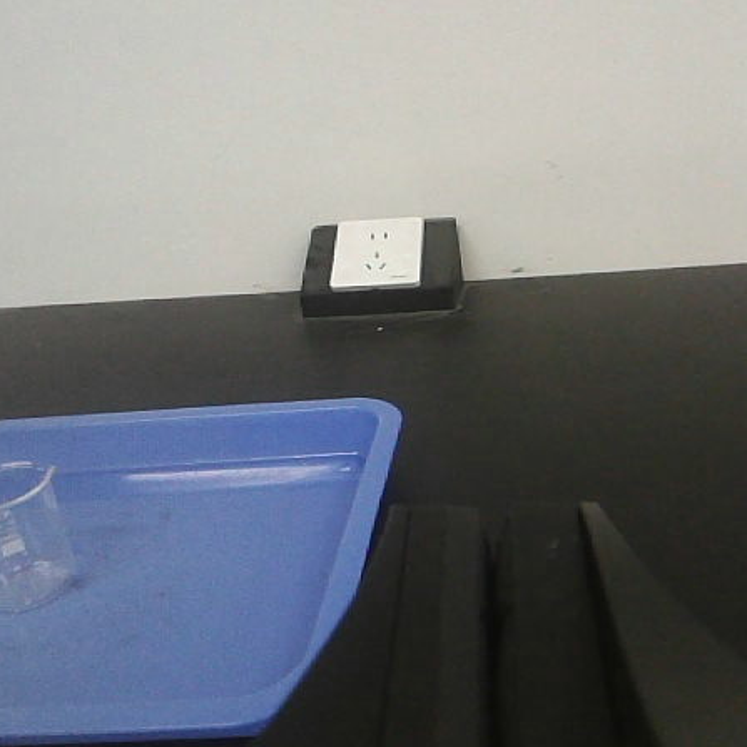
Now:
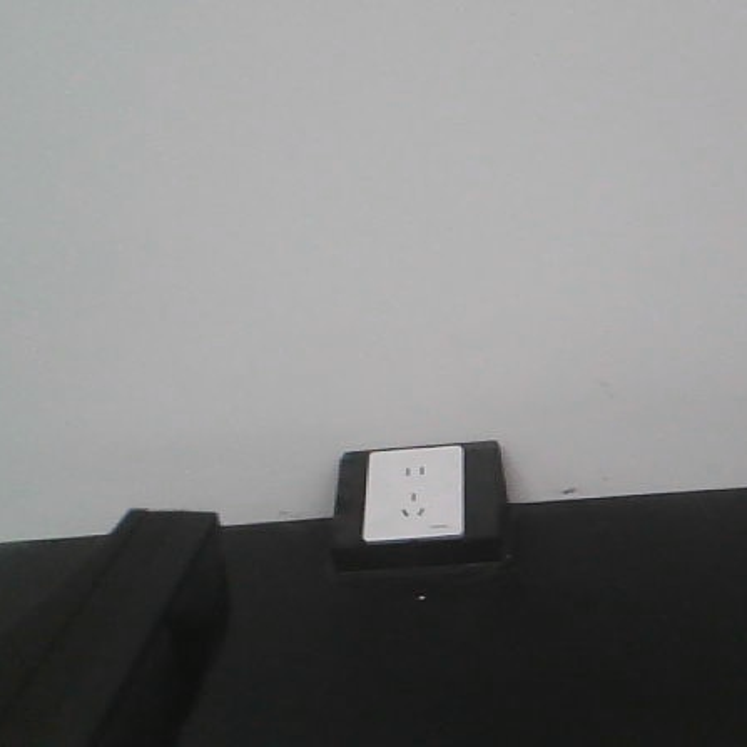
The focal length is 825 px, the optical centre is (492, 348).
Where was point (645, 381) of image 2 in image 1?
[590, 162]
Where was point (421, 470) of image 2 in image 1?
[385, 235]
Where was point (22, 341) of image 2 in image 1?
[16, 103]
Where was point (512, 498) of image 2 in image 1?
[465, 271]
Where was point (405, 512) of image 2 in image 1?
[368, 266]
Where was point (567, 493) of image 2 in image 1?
[515, 273]
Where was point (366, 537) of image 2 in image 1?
[333, 284]
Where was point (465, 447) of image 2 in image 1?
[426, 220]
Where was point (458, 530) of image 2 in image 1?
[415, 280]
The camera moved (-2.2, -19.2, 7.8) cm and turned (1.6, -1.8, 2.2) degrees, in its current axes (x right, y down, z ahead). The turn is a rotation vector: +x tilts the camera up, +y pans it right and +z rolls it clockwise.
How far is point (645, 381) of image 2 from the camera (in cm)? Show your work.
In image 1: (590, 162)
Lens distortion: small
Corrected for the turn = (590, 162) rotated by (-1.6, 1.8, -2.2) degrees = (609, 181)
Parallax in y = 181 - 381 = -200 px
Pixels from centre = 181 - 348 = -167 px
Depth = (focal length * move down - pixels from centre * move ahead) / parallax = (825 * (-19.2) - (-167) * 7.8) / (-200) = (-15840 - (-1302.6)) / (-200) = -14537.4 / (-200) = 72.7 cm
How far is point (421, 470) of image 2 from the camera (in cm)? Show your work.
In image 1: (385, 235)
Lens distortion: small
Corrected for the turn = (385, 235) rotated by (-1.6, 1.8, -2.2) degrees = (408, 262)
Parallax in y = 262 - 470 = -208 px
Pixels from centre = 262 - 348 = -86 px
Depth = (focal length * move down - pixels from centre * move ahead) / parallax = (825 * (-19.2) - (-86) * 7.8) / (-208) = (-15840 - (-670.8)) / (-208) = -15169.2 / (-208) = 72.9 cm
